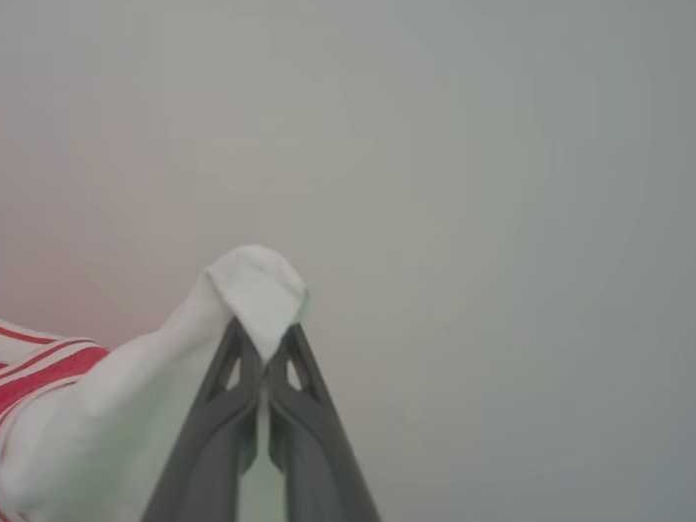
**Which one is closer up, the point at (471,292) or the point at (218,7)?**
point at (218,7)

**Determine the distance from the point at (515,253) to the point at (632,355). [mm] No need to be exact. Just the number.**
70

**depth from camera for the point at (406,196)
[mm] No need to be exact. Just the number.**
230

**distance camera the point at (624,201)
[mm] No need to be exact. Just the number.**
221

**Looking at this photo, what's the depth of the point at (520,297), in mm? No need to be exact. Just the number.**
240

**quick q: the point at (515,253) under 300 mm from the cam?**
yes

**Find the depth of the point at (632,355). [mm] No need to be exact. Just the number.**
243

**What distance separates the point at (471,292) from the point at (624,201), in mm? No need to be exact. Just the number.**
71

